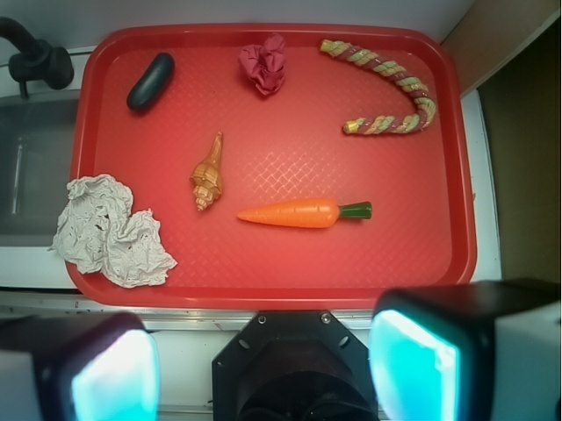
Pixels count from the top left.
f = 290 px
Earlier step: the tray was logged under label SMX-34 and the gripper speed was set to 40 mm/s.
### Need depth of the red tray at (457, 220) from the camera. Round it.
29 cm

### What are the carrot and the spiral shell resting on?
A red plastic tray

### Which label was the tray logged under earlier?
SMX-34

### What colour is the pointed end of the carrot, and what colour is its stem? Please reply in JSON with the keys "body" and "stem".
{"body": "orange", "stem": "green"}

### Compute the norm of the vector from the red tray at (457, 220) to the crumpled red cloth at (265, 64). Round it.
25 cm

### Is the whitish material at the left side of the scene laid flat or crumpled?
It is crumpled up.

